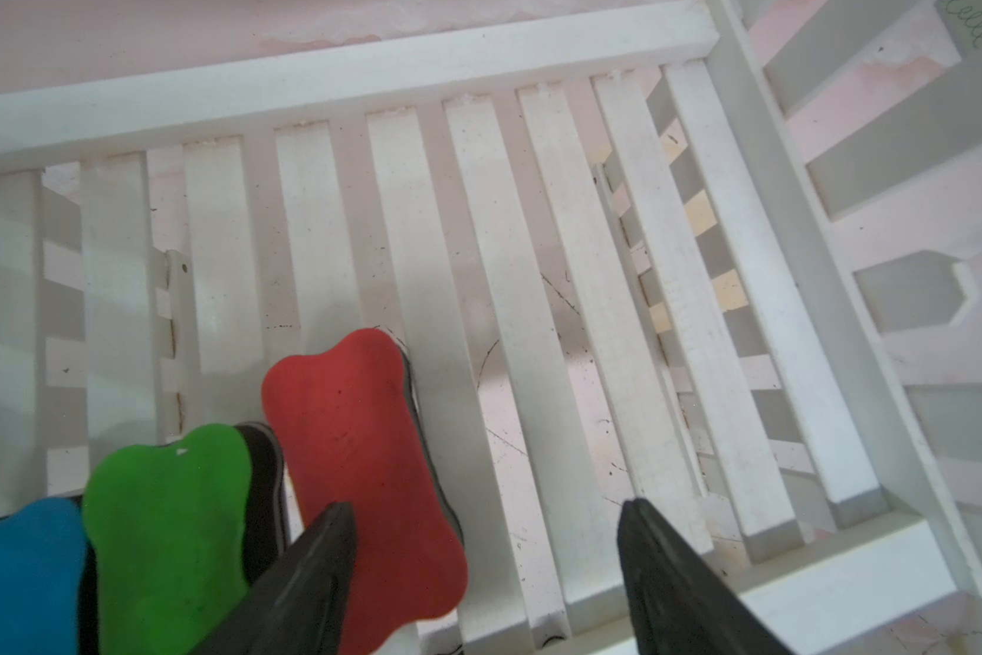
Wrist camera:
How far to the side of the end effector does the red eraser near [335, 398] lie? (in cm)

4.0 cm left

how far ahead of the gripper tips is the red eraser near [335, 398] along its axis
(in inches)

about 0.8 in

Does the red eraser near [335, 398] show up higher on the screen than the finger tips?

yes

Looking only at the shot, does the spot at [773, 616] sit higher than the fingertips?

no

